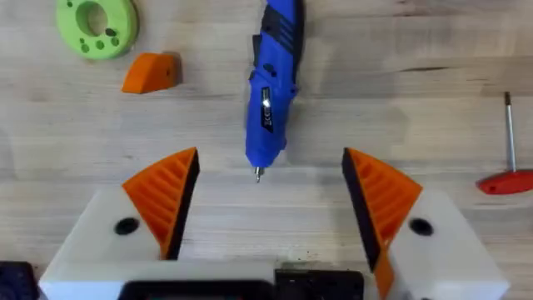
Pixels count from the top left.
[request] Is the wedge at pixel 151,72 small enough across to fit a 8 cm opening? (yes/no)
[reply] Yes
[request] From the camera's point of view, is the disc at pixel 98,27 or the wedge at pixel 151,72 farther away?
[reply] The disc
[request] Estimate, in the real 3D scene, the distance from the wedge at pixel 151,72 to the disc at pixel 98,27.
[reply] About 0.122 m
